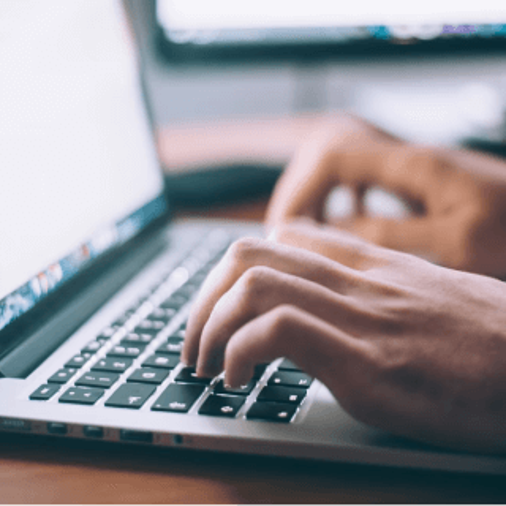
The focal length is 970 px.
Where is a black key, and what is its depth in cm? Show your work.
Position in the image: (179, 397)
Opposite edges: (154, 407), (204, 388)
Size in the image = √((204 - 154)² + (407 - 388)²) = 53 px
Physical size ≈ 2.2 cm
Distance = focal length × physical size / size in the image = 970 × 2.2 / 53 = 40.3 cm
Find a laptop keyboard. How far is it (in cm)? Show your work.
Position in the image: (157, 359)
Opposite edges: (68, 359), (312, 378)
Size in the image = √((312 - 68)² + (378 - 359)²) = 245 px
Physical size ≈ 10.3 cm
Distance = focal length × physical size / size in the image = 970 × 10.3 / 245 = 40.8 cm
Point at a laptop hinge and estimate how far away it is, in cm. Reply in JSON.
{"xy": [75, 313], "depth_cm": 47.4}
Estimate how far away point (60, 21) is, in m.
0.51
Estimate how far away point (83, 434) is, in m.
0.38
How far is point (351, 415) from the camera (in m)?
0.37
